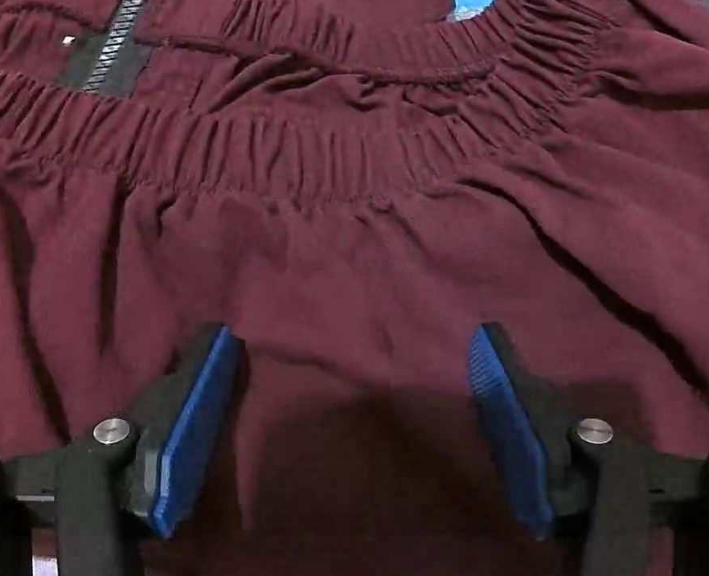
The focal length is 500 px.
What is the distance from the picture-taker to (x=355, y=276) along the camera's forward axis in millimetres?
140

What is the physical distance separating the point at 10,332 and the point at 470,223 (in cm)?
13.3

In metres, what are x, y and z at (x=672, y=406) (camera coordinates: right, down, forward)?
(0.085, 0.035, 0.112)

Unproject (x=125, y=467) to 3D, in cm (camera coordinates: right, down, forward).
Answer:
(-3.7, 3.1, 7.2)

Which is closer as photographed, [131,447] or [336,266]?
[131,447]

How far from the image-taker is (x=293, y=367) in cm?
12.4

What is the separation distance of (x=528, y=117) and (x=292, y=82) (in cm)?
8.3

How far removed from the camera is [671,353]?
4.61 inches

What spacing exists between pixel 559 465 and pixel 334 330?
0.073 m

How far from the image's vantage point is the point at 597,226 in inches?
5.16

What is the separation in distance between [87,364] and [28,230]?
46mm

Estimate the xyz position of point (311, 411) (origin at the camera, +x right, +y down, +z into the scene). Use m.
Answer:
(-0.010, 0.030, 0.119)

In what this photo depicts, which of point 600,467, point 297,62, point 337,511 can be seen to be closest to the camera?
point 600,467

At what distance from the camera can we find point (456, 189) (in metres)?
0.150

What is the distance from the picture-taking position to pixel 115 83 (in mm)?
150

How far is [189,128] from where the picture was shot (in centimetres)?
14.4

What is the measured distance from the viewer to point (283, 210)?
0.480ft

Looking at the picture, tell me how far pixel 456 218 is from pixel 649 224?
0.059 m

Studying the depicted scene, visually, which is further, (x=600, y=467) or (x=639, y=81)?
(x=639, y=81)

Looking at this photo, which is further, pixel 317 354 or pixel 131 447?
pixel 317 354

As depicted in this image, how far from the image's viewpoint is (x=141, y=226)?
132 millimetres

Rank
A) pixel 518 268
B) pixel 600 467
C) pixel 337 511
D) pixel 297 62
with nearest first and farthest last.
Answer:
pixel 600 467, pixel 337 511, pixel 518 268, pixel 297 62
